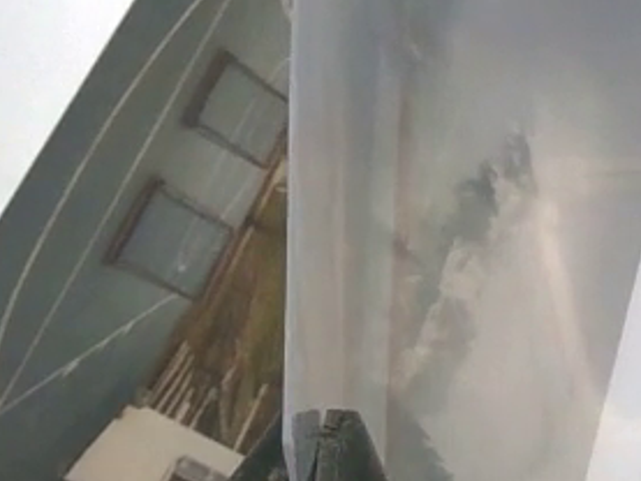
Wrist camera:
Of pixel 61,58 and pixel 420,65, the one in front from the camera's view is pixel 61,58.
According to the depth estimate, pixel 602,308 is 40cm from the camera.
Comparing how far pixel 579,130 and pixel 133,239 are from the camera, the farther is pixel 579,130.
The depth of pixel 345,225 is 36cm.
